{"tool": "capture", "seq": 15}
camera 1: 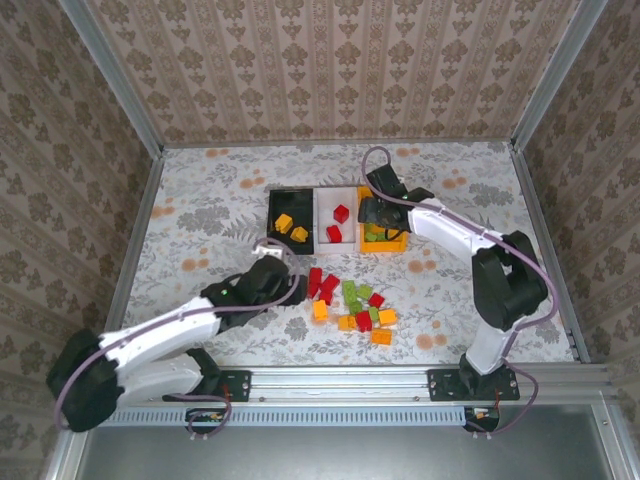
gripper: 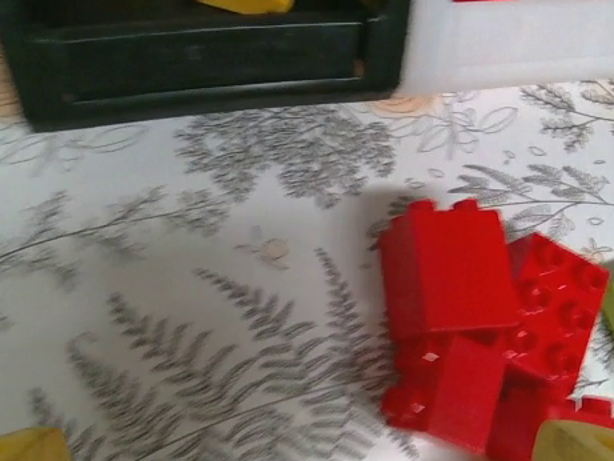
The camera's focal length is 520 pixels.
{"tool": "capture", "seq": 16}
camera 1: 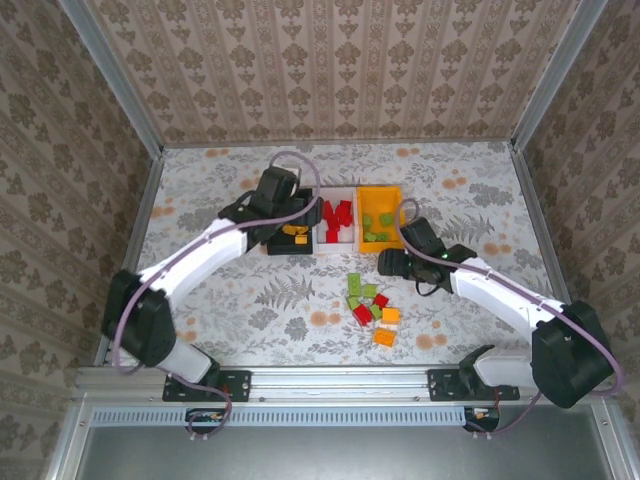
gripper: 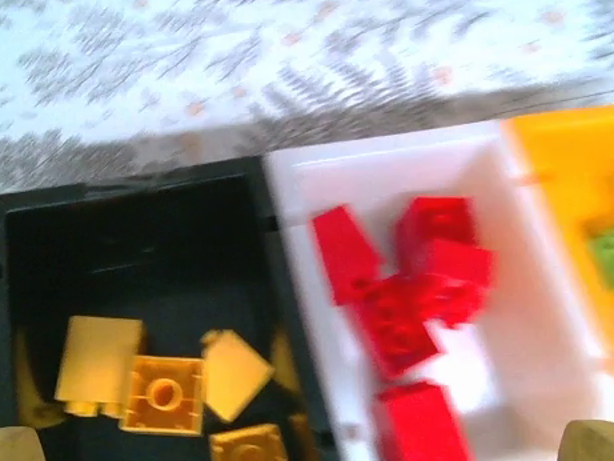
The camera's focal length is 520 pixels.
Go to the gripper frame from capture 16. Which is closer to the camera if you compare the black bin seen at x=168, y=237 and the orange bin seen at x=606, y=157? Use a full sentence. In the depth comparison of the black bin seen at x=168, y=237 and the orange bin seen at x=606, y=157, the closer one is the black bin.
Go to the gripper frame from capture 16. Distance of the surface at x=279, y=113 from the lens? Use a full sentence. The scene depth at the surface at x=279, y=113 is 34.0 cm.
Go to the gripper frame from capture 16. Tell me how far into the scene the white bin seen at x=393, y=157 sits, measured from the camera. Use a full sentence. The white bin seen at x=393, y=157 sits 25.0 cm from the camera.
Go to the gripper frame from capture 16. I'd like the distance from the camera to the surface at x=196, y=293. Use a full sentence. The surface at x=196, y=293 appears at a camera distance of 28.0 cm.
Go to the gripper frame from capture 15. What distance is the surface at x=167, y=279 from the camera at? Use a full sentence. The scene depth at the surface at x=167, y=279 is 17.3 cm.
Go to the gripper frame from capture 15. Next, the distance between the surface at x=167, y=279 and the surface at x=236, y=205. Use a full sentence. The real-world distance between the surface at x=167, y=279 and the surface at x=236, y=205 is approximately 3.6 cm.
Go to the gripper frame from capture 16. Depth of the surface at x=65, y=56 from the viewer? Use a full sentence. The camera is separated from the surface at x=65, y=56 by 33.6 cm.
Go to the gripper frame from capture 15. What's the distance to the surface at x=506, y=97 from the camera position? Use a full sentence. The depth of the surface at x=506, y=97 is 22.4 cm.
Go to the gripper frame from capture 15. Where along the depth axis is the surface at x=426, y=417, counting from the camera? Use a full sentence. From where the picture was taken, the surface at x=426, y=417 is about 14.8 cm away.
